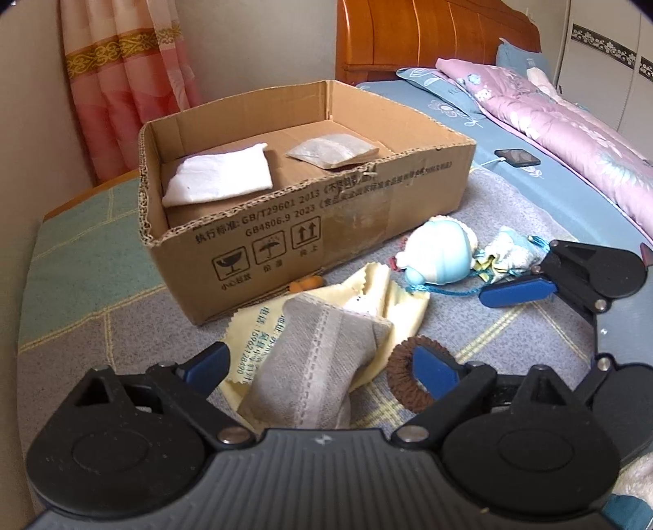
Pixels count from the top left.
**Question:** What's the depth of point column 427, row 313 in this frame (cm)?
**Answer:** 20.6

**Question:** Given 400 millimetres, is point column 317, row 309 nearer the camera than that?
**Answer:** Yep

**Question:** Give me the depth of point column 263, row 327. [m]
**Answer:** 0.184

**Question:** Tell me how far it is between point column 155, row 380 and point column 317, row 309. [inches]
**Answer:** 4.1

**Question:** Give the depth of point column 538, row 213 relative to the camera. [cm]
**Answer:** 27.9

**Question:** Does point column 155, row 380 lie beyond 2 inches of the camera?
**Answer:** Yep

